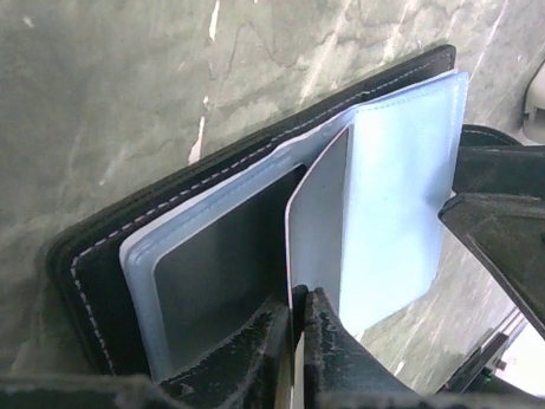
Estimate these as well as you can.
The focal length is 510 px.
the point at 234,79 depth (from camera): 115 mm
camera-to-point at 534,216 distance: 161 mm
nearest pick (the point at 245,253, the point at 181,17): The point at 181,17
